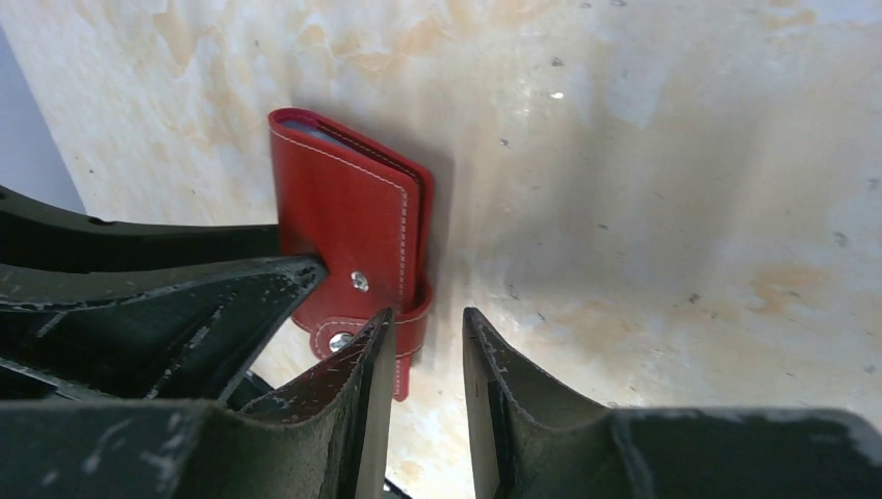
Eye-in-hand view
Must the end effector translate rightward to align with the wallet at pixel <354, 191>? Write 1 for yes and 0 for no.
0
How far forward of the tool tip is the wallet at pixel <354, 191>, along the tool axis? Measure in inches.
1.3
